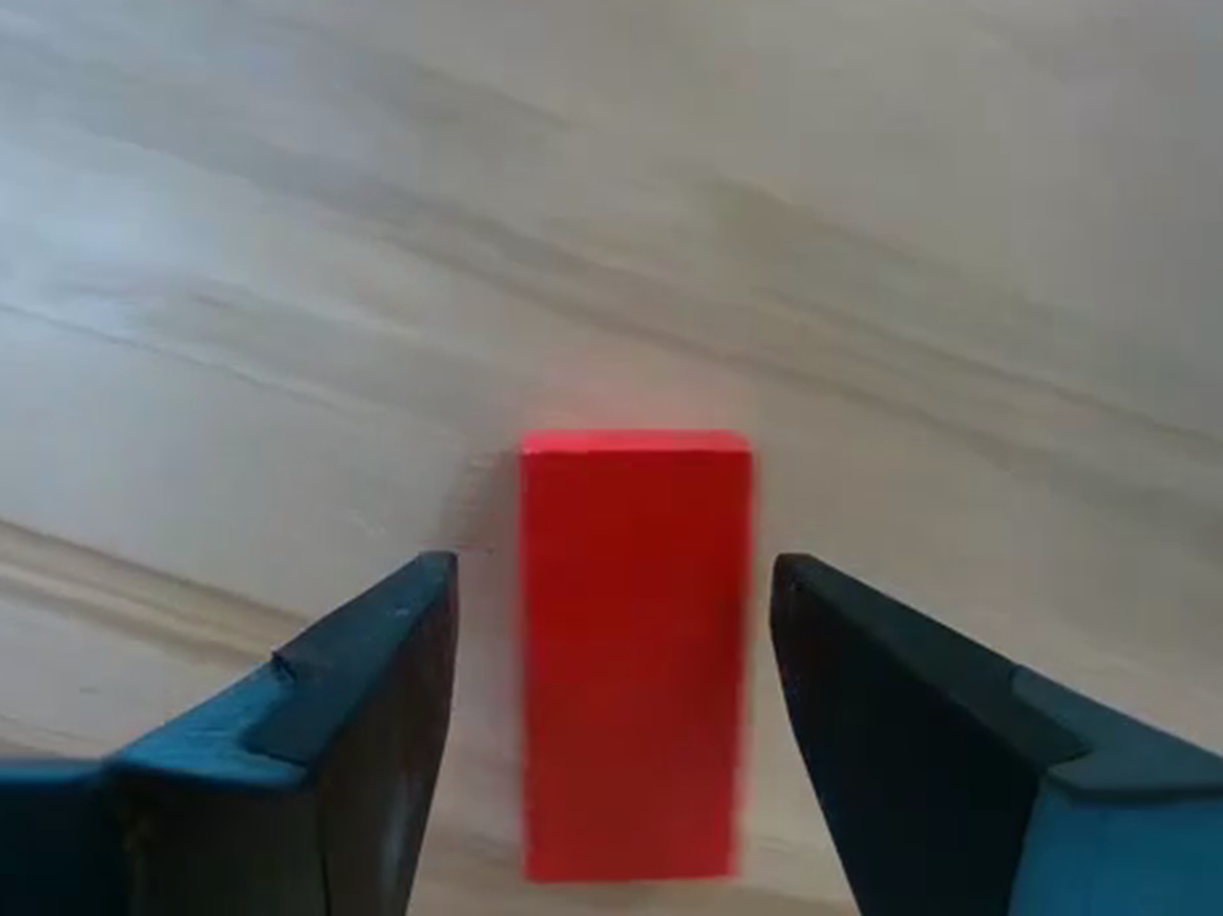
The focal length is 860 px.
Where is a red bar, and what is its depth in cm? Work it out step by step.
Pixel: (628, 644)
Endpoints: (522, 656), (745, 656)
Size in pixels = 745 - 522 = 223 px
True size: about 3.0 cm
Distance from the camera = focal length * true size / size in pixels = 860 * 3.0 / 223 = 11.6 cm
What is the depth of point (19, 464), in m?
0.125
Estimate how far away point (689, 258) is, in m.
0.123
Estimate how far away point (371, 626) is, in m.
0.082
